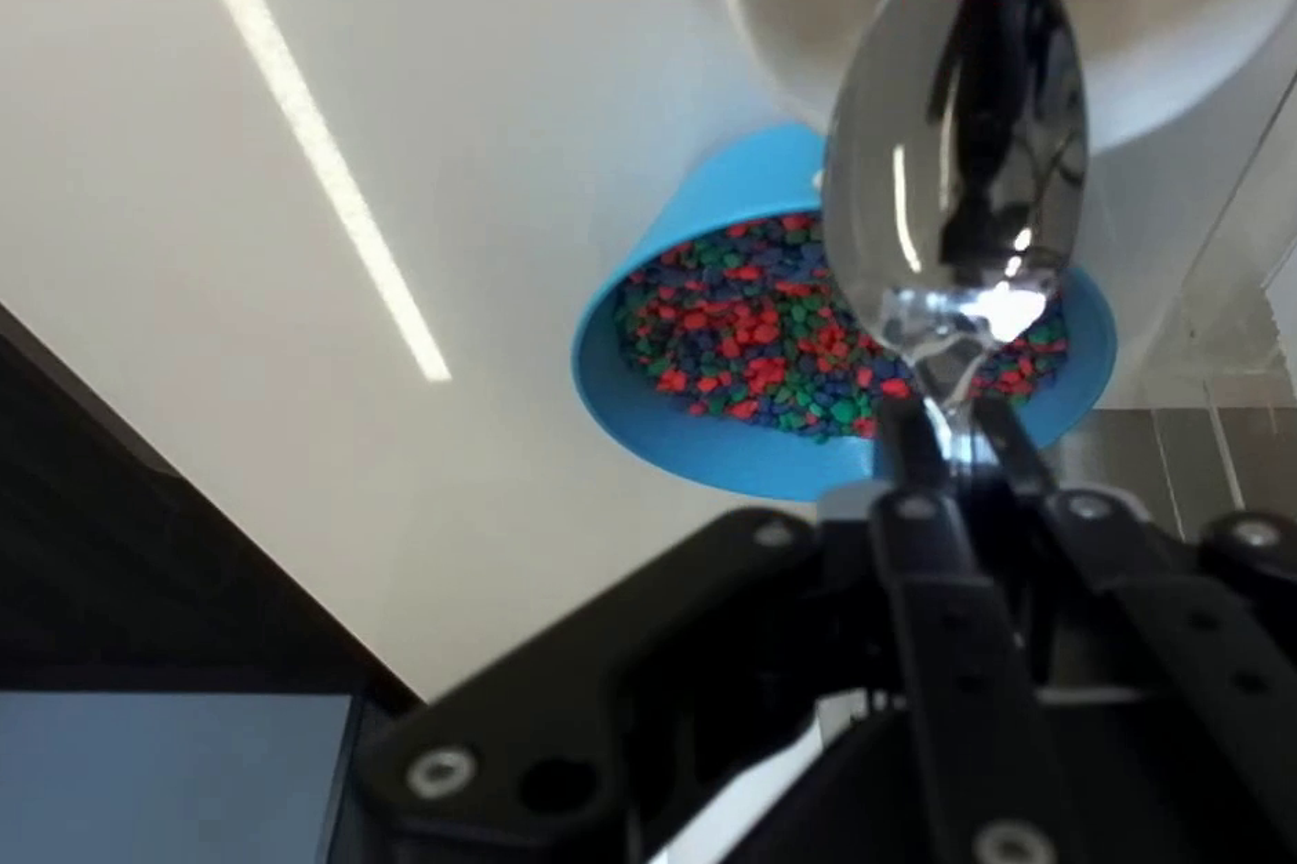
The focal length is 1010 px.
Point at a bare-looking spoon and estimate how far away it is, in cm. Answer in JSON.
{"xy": [955, 151], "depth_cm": 14.9}
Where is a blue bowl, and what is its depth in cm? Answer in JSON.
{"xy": [747, 185], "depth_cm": 28.3}
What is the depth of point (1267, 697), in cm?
8.6
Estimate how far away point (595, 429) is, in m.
0.497
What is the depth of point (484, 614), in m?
0.717
